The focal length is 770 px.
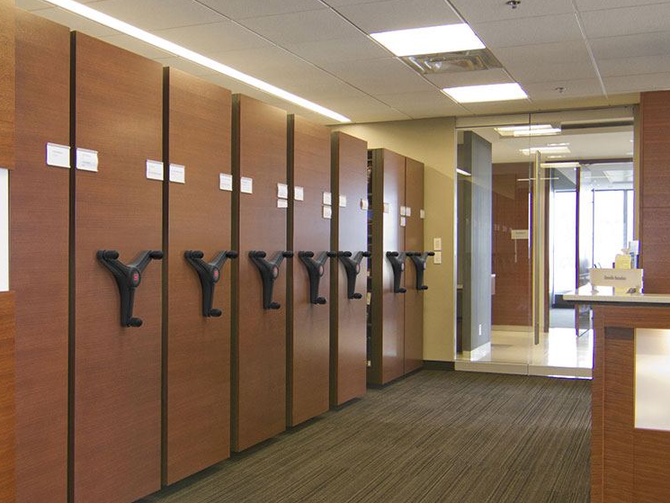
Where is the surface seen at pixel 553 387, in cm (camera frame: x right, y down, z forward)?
(213, 134, 765)

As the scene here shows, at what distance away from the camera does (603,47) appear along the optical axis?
573 centimetres

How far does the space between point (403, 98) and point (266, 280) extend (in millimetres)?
3367

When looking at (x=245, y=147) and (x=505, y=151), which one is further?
(x=505, y=151)

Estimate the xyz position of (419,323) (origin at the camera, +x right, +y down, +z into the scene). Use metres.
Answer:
(0.90, 0.78, 8.36)

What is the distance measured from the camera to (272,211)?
500 centimetres

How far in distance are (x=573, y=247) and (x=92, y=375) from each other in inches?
268

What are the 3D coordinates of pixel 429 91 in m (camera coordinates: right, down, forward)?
(0.86, -1.48, 7.20)

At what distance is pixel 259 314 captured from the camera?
4.85m

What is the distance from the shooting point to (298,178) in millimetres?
5331

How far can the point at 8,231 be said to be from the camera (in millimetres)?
2933

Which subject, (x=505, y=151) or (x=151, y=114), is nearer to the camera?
(x=151, y=114)

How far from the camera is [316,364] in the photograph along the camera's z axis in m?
5.70

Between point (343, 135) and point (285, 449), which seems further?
point (343, 135)

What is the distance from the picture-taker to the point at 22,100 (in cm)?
303

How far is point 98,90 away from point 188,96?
0.73 metres

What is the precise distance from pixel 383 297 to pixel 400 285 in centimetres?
36

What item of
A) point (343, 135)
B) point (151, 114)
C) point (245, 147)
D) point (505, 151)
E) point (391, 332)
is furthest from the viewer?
point (505, 151)

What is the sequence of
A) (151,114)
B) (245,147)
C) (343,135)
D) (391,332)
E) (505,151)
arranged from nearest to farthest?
(151,114) → (245,147) → (343,135) → (391,332) → (505,151)

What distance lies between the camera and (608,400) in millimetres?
3119

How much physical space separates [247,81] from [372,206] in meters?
1.59

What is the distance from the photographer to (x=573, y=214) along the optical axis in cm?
887

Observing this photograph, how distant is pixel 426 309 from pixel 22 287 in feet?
20.0
